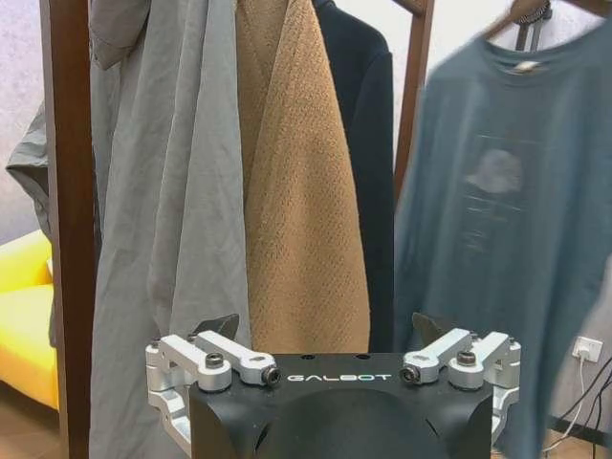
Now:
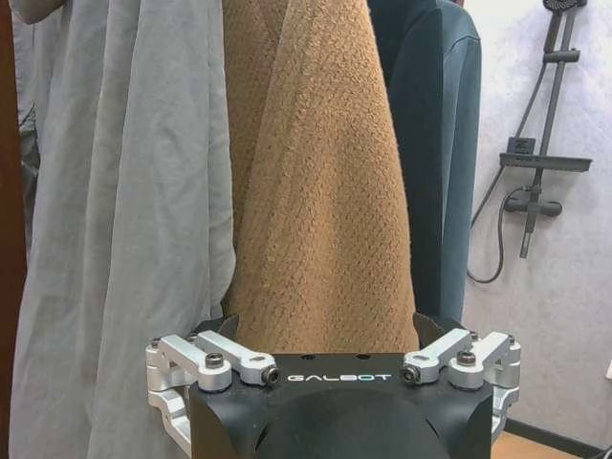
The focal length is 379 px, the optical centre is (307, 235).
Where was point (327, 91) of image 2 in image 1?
[299, 116]
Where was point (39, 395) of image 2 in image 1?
[112, 317]
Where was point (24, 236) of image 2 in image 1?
[91, 214]
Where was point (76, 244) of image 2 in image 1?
[139, 214]
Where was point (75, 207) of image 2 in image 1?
[138, 190]
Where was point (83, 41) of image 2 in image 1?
[147, 85]
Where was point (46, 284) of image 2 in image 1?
[117, 242]
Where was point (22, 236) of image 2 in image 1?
[90, 214]
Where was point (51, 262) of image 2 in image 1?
[121, 227]
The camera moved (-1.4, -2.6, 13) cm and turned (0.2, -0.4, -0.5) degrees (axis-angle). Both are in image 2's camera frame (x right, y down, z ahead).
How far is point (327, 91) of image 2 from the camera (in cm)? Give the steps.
Same point in image 1: (299, 116)
Lens distortion: small
Without the rotation = (299, 116) rotated by (-0.2, 0.4, 0.5) degrees = (303, 117)
Shift in y = 117 - 91 = 26 px
Pixels from centre = 117 - 235 = -118 px
Depth = (focal length × move down - pixels from centre × move ahead) / shift = (379 × (-2.6) - (-118) × 13) / 26 = (-985.4 - (-1534)) / 26 = 548.6 / 26 = 21.1 cm
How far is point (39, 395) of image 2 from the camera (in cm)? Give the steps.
Same point in image 1: (112, 317)
Lens distortion: small
Without the rotation = (112, 317) rotated by (-0.2, 0.4, 0.5) degrees = (114, 316)
Shift in y = 316 - 395 = -79 px
Pixels from centre = 316 - 235 = 81 px
Depth = (focal length × move down - pixels from centre × move ahead) / shift = (379 × (-2.6) - 81 × 13) / (-79) = (-985.4 - 1053) / (-79) = -2038.4 / (-79) = 25.8 cm
